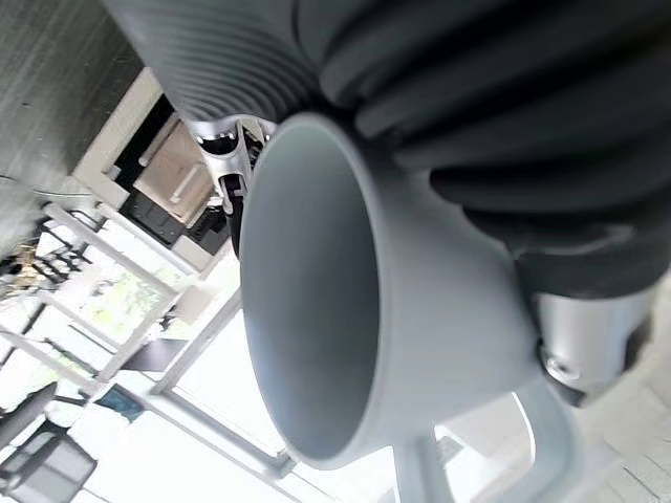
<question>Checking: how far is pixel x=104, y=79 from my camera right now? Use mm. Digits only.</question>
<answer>1209</answer>
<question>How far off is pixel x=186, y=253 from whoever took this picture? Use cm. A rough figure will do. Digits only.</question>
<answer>155</answer>
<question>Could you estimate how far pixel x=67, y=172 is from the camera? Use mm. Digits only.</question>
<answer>1402</answer>
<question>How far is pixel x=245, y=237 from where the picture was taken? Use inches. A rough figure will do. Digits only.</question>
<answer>5</answer>
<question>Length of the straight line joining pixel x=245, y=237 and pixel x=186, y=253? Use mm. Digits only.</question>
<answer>1600</answer>
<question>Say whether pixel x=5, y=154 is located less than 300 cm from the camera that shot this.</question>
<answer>Yep</answer>
